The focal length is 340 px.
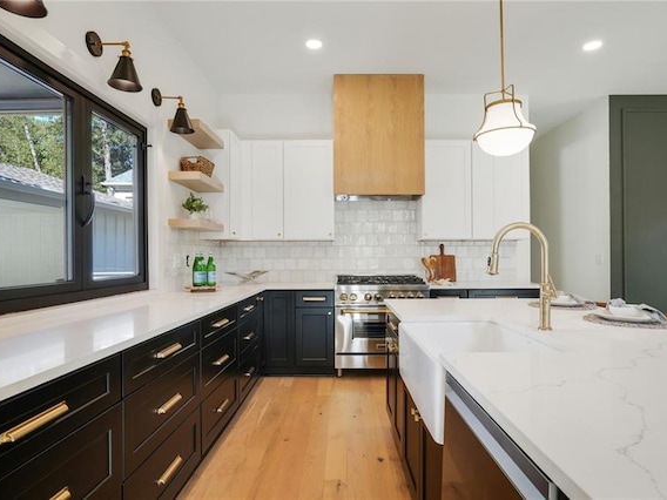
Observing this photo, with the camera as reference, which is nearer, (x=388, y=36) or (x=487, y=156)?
(x=388, y=36)

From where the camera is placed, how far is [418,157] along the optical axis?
3343 mm

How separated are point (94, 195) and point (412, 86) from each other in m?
2.88

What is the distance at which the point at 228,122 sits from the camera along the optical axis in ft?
12.6

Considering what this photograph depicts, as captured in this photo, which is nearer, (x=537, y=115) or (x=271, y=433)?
(x=271, y=433)

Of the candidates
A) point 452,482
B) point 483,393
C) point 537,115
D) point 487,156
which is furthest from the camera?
point 537,115

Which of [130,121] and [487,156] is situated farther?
[487,156]

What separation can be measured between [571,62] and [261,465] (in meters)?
4.14

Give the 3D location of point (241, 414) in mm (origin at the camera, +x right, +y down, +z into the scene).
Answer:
(-669, 1202, 2512)

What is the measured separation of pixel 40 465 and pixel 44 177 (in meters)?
1.38

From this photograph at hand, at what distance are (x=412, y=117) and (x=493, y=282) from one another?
193cm

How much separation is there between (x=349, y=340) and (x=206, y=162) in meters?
2.05

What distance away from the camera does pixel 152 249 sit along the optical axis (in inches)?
101

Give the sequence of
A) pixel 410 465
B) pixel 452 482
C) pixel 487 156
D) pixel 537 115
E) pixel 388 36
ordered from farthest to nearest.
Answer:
pixel 537 115
pixel 487 156
pixel 388 36
pixel 410 465
pixel 452 482

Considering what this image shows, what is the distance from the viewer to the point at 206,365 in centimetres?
187

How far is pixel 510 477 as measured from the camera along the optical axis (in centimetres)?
58

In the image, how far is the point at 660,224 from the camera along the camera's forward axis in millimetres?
3655

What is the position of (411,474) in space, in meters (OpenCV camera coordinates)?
(0.35, 1.00, 1.52)

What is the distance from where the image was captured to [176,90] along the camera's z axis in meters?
2.86

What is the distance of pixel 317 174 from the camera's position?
3.53 meters

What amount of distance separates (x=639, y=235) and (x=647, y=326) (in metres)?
3.28

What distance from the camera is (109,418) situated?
110 cm

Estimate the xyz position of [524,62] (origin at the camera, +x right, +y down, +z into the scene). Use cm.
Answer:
(179, -176, 317)
